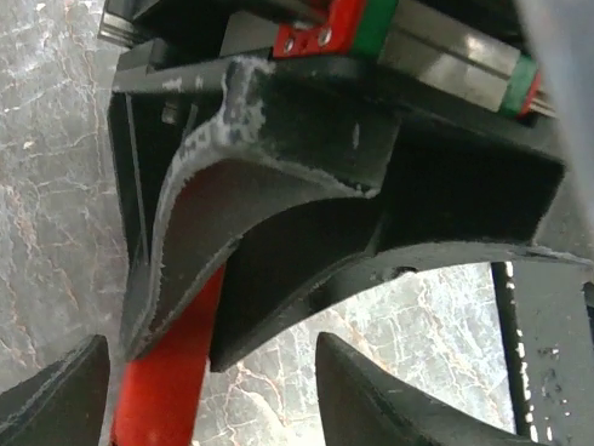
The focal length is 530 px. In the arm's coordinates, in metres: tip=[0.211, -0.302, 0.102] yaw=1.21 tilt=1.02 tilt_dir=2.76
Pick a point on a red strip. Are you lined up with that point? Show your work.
Red strip: pixel (155, 413)
Where the gripper would land if lowered straight down: (211, 335)
Offset right in the picture ≈ -0.017 m
Offset up in the picture ≈ -0.023 m
Picture right, in the arm's axes = (cos(yaw), sin(yaw)) = (cos(1.21), sin(1.21)) = (0.353, 0.936)
Picture up, in the arm's axes = (-sin(yaw), cos(yaw)) = (-0.936, 0.353)
Move = offset right * picture right + offset up * picture up = -0.017 * (0.353, 0.936) + (-0.023) * (-0.936, 0.353) = (0.016, -0.024) m
New position = tip + move = (0.211, -0.302) + (0.016, -0.024) = (0.227, -0.326) m
Length of the move = sqrt(0.016^2 + (-0.024)^2) = 0.029 m
Lined up (within 0.02 m)? 0.029 >= 0.02, so no
